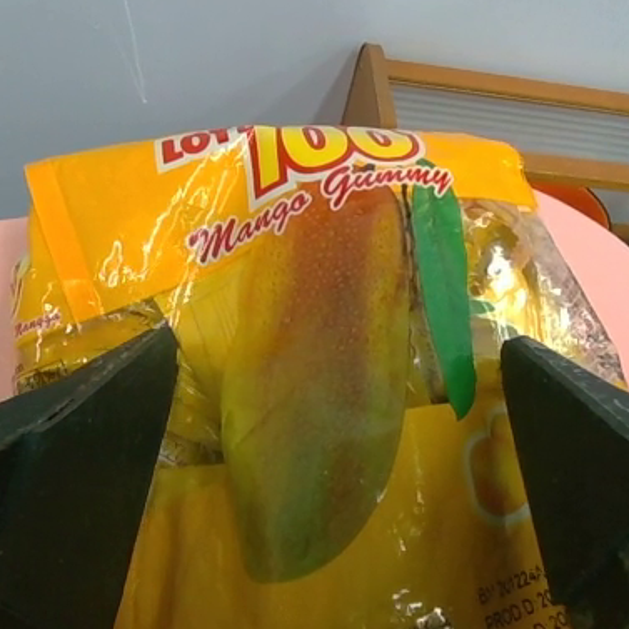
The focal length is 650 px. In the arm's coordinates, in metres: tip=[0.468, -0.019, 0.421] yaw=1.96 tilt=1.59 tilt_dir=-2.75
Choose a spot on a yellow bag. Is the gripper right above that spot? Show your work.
Yellow bag: pixel (337, 274)
Where the gripper would land: (334, 352)
Gap right in the image: about -0.003 m
Gap up in the image: about 0.006 m
Image right, in the arm's axes = (cos(yaw), sin(yaw)) = (cos(1.96), sin(1.96)) = (-0.379, 0.925)
Image up, in the arm's axes = (-sin(yaw), cos(yaw)) = (-0.925, -0.379)
Move = gap right * image right + gap up * image up = -0.003 * (-0.379, 0.925) + 0.006 * (-0.925, -0.379) = (-0.004, -0.005) m
Goal = tip + move = (0.468, -0.019) + (-0.004, -0.005) = (0.464, -0.024) m
Length of the move = sqrt((-0.004)^2 + (-0.005)^2) = 0.006 m
Lined up (within 0.02 m)? 0.006 < 0.02, so yes
